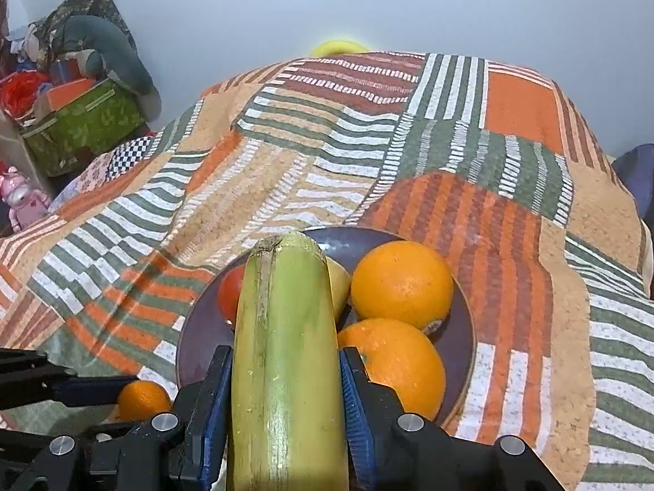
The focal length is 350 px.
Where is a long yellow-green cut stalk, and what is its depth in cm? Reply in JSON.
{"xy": [288, 407], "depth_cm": 8.4}
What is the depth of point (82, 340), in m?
0.268
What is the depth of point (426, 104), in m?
0.384
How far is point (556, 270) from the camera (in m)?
0.211
